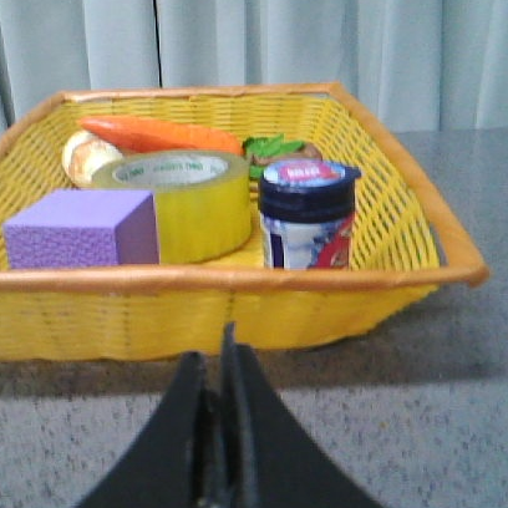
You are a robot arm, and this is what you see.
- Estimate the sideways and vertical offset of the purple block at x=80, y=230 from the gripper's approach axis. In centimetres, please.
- 6.5 cm to the left / 3.3 cm down
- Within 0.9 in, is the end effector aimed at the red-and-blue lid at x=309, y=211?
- no
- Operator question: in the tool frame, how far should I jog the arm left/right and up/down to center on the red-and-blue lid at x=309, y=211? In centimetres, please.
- 4.3 cm to the right / 2.1 cm down
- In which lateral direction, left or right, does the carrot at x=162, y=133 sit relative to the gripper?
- left
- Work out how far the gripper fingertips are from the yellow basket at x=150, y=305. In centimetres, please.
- 14.8 cm
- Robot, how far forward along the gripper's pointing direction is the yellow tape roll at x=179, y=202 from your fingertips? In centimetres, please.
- 26.4 cm
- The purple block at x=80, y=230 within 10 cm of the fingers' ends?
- no
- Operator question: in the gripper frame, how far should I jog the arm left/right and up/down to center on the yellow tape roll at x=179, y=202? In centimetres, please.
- 2.2 cm to the left / 4.7 cm down
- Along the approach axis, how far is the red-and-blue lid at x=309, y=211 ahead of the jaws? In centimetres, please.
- 17.0 cm
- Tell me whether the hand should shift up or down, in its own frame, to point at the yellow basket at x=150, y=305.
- down
